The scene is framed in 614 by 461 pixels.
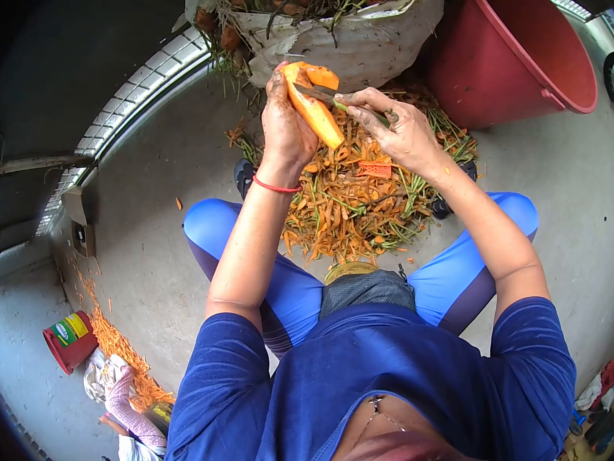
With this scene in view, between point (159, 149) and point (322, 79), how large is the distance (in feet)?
3.115

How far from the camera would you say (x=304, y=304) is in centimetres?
43.3

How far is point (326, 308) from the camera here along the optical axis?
1.453 ft

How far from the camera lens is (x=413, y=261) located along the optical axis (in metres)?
0.806

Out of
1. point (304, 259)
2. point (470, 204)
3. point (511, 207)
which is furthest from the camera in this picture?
point (304, 259)

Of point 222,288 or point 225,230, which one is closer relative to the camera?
point 222,288

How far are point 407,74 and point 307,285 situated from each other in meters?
0.728

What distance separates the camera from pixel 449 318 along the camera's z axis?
365 mm

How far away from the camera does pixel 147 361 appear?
1.137 meters

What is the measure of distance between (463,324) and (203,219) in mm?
515

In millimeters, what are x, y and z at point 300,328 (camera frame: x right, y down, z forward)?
(-13, 184, 418)

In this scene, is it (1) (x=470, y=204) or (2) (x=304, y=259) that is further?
(2) (x=304, y=259)

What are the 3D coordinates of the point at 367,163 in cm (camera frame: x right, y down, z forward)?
(17.8, -20.1, 67.1)

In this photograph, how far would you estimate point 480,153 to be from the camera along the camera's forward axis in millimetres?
678

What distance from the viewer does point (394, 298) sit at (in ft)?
1.356

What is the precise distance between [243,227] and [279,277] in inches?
6.17

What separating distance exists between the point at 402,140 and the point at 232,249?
245 mm

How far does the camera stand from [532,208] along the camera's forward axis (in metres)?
0.266

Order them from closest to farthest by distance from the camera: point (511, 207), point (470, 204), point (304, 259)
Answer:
point (470, 204), point (511, 207), point (304, 259)

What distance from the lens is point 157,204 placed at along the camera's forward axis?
92.9cm

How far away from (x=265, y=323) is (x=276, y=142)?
34.6cm

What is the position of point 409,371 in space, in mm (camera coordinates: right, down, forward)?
(97, 137, 183)
